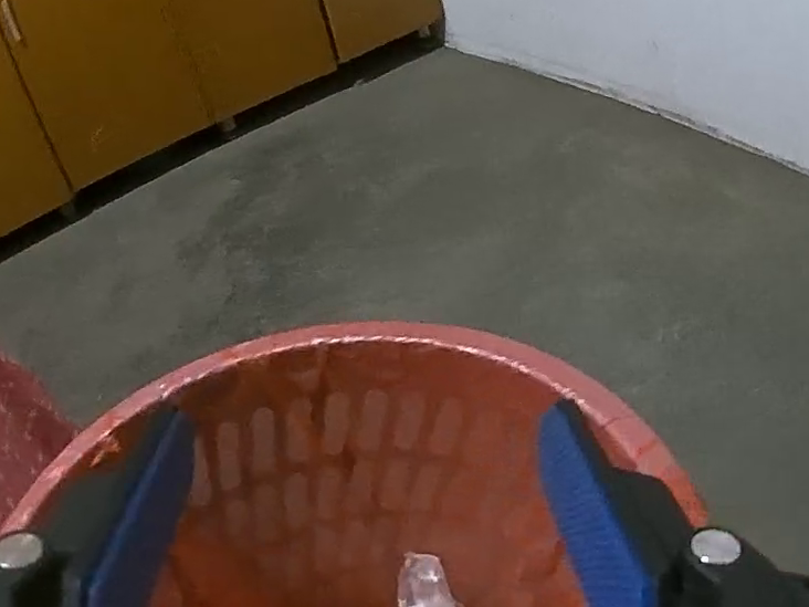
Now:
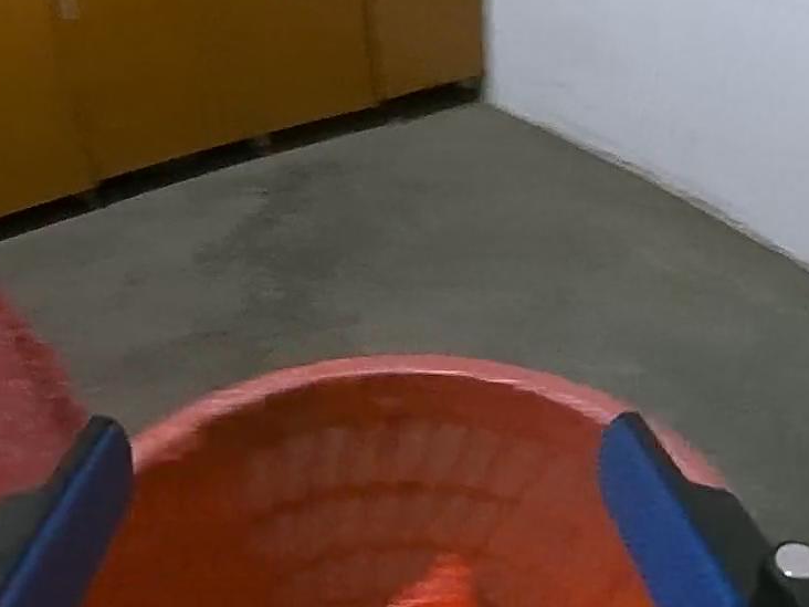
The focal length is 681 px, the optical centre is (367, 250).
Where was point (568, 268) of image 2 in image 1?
[546, 201]
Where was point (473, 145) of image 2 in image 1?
[437, 93]
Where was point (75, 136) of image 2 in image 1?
[45, 153]
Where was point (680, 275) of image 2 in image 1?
[660, 192]
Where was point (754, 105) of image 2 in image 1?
[710, 9]
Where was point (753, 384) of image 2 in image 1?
[747, 292]
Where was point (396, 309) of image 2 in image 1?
[378, 269]
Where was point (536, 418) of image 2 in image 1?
[448, 375]
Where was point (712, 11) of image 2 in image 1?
out of view
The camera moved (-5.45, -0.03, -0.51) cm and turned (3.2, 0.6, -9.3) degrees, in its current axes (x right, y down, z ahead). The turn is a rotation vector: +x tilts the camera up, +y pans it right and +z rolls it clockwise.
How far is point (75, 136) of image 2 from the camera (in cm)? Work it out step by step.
In image 1: (45, 153)
Lens distortion: too large to triangulate
Estimated depth ≈ 153.7 cm
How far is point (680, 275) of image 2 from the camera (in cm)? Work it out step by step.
In image 1: (660, 192)
Lens distortion: too large to triangulate
Estimated depth ≈ 116.7 cm
